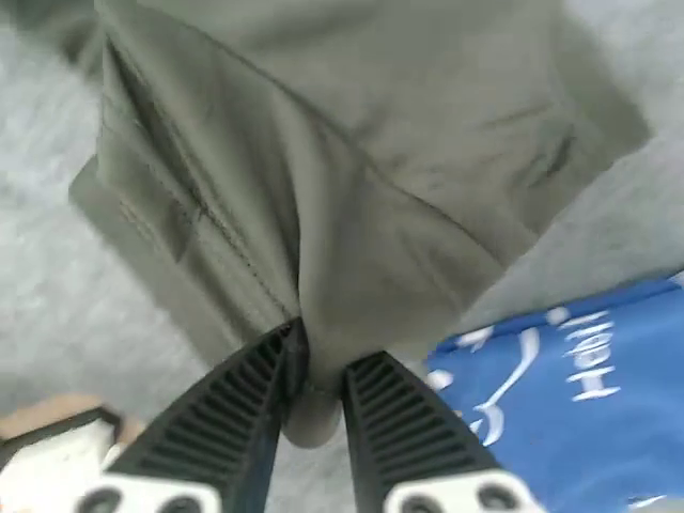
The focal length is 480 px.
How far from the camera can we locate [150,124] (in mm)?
192

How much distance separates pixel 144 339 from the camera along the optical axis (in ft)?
0.81

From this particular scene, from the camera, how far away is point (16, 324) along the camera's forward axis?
239 mm

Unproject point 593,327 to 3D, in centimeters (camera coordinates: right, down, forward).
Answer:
(12.1, 3.5, 24.2)

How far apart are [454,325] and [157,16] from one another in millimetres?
190

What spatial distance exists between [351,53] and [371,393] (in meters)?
0.14

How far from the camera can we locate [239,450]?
8.6 centimetres

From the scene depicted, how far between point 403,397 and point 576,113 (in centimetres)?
16.3

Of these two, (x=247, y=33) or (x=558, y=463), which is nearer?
(x=247, y=33)

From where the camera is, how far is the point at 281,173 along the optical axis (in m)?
0.19

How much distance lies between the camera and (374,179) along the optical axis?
0.661 feet

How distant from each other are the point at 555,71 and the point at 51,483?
0.31 meters

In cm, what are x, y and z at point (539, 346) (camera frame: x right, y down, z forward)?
(9.5, 4.6, 24.6)

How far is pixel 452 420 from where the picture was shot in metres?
0.10

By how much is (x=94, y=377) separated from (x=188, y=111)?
15.3 centimetres

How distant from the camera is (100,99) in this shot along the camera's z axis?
207 mm

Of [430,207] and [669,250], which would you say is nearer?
[430,207]

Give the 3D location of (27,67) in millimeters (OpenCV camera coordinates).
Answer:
(-137, -80, 202)

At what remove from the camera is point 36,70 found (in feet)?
0.67

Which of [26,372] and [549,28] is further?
[26,372]

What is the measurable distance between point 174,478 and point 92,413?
21.7 centimetres
